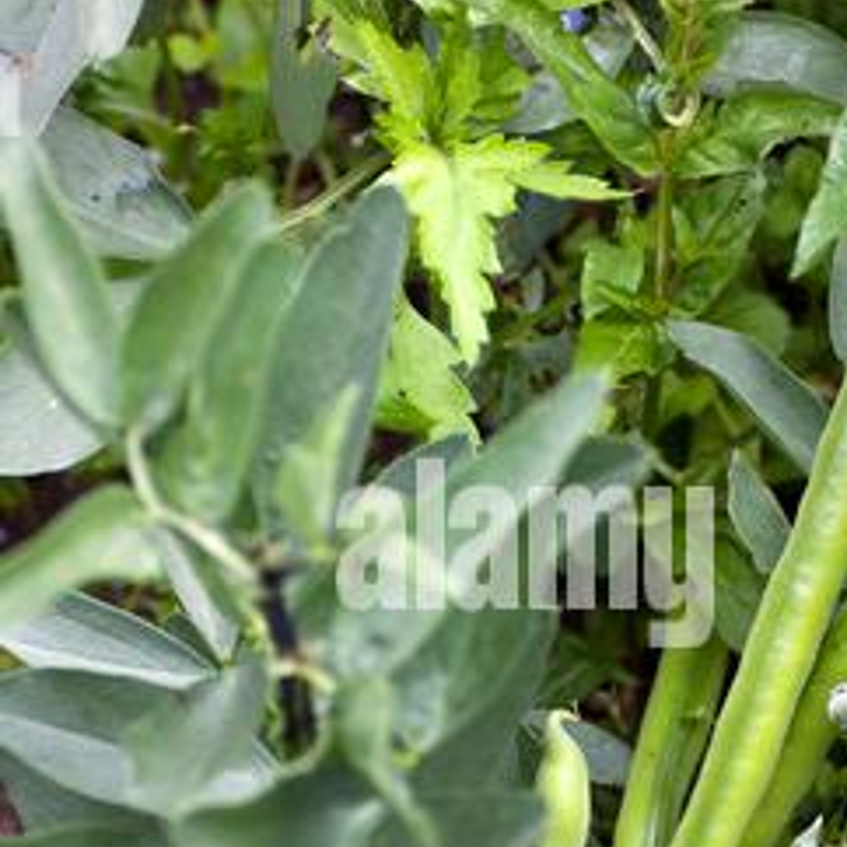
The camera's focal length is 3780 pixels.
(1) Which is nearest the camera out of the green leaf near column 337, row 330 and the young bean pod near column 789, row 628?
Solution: green leaf
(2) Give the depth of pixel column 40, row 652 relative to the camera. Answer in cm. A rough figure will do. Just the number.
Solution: 90
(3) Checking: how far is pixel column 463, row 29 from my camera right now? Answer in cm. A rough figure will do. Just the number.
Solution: 96
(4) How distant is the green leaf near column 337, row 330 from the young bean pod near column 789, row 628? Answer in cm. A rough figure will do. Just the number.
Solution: 21
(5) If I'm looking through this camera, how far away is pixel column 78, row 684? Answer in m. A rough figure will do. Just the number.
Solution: 0.88
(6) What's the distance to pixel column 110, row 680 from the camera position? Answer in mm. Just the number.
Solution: 878
